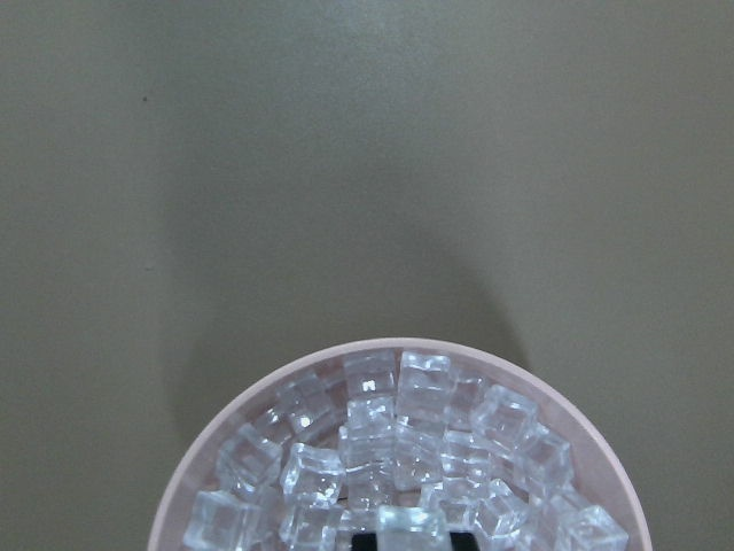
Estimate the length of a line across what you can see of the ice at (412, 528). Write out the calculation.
True span ≈ 1.8 cm
Endpoints: (377, 528), (446, 528)
Apparent span = 446 - 377 = 69 px
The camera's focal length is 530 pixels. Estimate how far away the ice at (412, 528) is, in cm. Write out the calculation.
Distance from the camera = focal length · true span / apparent span = 530 · 1.8 / 69 = 13.8 cm
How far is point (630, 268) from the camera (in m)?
0.303
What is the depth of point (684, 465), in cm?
30.4
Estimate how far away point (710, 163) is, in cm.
30.3
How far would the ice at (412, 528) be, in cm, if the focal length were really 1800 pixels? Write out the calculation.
Distance from the camera = focal length · true span / apparent span = 1800 · 1.8 / 69 = 47.0 cm
